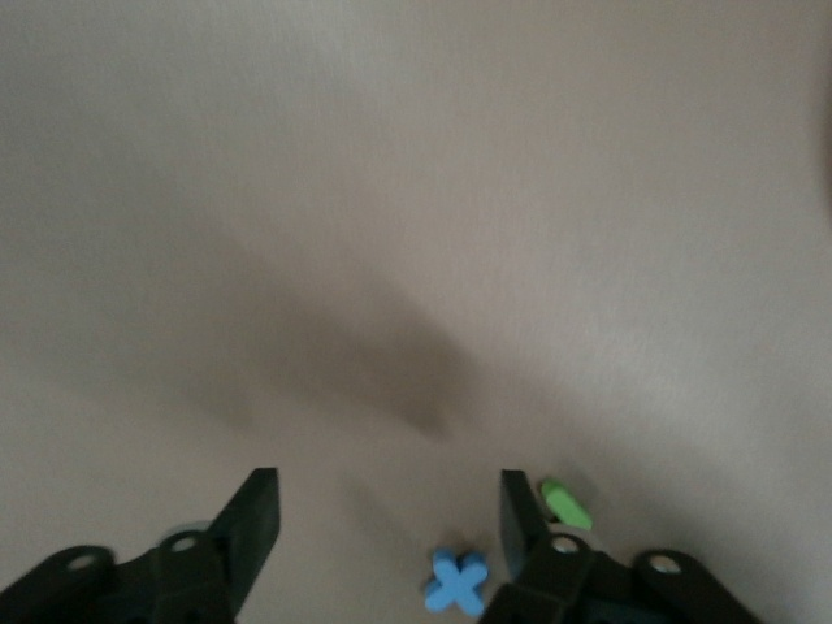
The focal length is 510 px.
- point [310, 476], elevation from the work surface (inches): 0.0
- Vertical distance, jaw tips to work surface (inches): 1.5
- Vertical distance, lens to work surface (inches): 7.3
